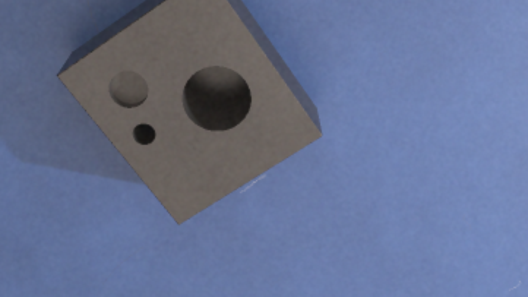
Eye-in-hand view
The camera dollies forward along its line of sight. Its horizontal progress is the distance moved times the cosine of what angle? Roughly 67°.
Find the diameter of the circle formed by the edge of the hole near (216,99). Roughly 33mm.
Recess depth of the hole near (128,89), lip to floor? Roughly 6mm.
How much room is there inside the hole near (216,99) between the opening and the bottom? Roughly 33mm.
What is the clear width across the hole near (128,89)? Roughly 18mm.
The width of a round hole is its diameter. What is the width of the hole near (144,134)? Roughly 11mm.
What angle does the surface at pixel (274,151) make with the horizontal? Roughly 0°.
